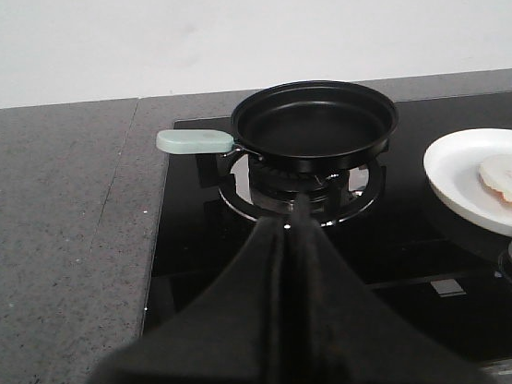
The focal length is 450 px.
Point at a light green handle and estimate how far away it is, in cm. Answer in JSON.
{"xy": [192, 140], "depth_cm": 36.4}
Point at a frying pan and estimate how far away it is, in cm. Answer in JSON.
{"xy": [315, 123], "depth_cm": 50.1}
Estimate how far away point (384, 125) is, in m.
0.446
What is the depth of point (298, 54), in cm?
71.5
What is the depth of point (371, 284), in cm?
37.1
